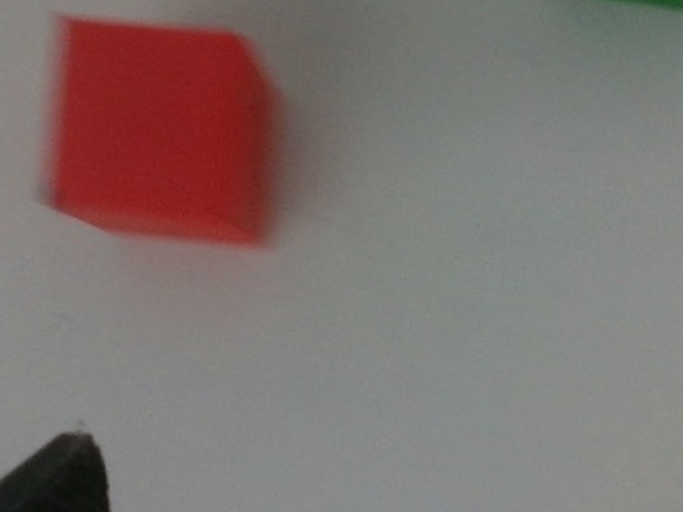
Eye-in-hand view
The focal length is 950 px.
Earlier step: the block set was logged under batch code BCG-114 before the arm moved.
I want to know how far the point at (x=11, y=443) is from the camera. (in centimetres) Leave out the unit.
29.4
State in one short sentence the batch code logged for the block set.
The block set was logged under batch code BCG-114.
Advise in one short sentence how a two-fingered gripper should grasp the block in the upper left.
Line the fingers up with two opposite flat sides and close them gently and evenly.
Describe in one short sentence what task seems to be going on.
The gripper seems to be picking up or sorting coloured blocks on a pale surface.
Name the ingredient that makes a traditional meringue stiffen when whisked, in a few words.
Egg whites
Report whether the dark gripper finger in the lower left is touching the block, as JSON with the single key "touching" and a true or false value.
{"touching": false}
